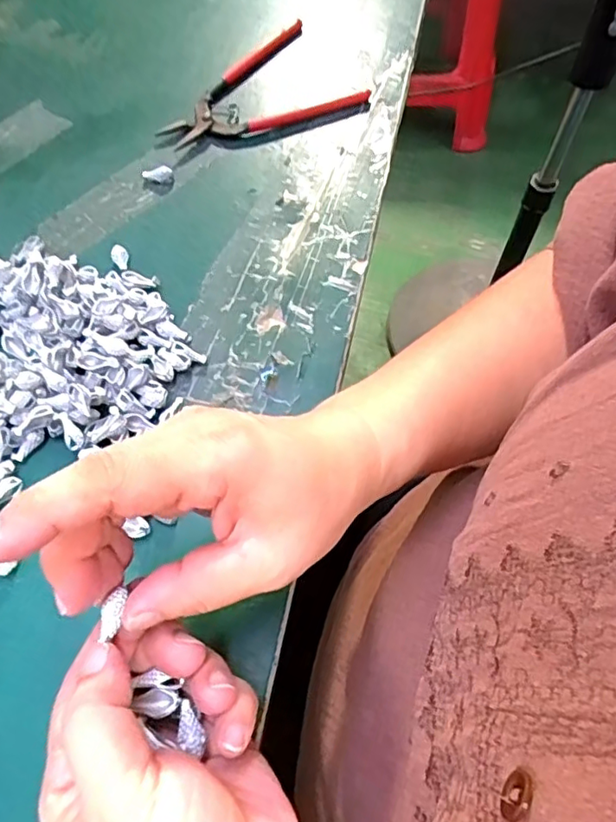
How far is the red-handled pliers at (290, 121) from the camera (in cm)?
43.7
